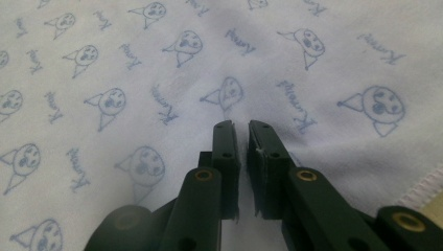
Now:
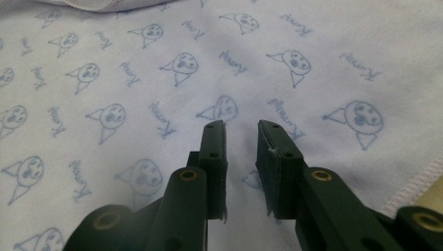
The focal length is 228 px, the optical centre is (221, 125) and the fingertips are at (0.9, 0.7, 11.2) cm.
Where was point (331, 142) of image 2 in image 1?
[345, 132]
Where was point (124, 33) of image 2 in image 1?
[125, 13]
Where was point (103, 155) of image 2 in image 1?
[102, 142]
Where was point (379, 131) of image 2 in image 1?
[400, 120]
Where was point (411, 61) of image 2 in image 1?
[441, 42]
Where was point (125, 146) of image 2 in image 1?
[126, 133]
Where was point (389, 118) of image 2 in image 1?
[412, 106]
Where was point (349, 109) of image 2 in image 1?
[367, 95]
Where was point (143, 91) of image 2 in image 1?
[145, 74]
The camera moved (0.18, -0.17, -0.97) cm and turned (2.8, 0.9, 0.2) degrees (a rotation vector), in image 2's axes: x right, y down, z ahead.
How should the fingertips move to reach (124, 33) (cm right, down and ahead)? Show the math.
In image 1: (125, 13)
Lens distortion: small
Without the rotation = (125, 13) rotated by (-2.8, -0.9, -0.2) degrees = (123, 26)
Disparity in y = 26 - 33 = -7 px, too small to triangulate
Depth ≈ 19.6 cm
Right of the camera = (x - centre x) × depth / focal length = (124 - 221) × 19.6 / 228 = -8.3 cm
Down from the camera = (y - centre y) × depth / focal length = (33 - 125) × 19.6 / 228 = -7.9 cm
From the fingertips = (right, down, depth) - fingertips = (-8.3, -7.9, 19.6) - (0.9, 0.7, 11.2) = (-9.2, -8.6, 8.4) cm
Between the fingers? no
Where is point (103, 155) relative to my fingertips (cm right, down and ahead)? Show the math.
In image 1: (102, 142)
Lens distortion: small
Without the rotation = (102, 142) rotated by (-2.8, -0.9, -0.2) degrees = (97, 154)
Disparity in x = 97 - 103 = -6 px, too small to triangulate
Depth ≈ 13.5 cm
Right of the camera = (x - centre x) × depth / focal length = (103 - 221) × 13.5 / 228 = -7.0 cm
Down from the camera = (y - centre y) × depth / focal length = (155 - 125) × 13.5 / 228 = 1.8 cm
From the fingertips = (right, down, depth) - fingertips = (-7.0, 1.8, 13.5) - (0.9, 0.7, 11.2) = (-7.9, 1.1, 2.3) cm
Between the fingers? no
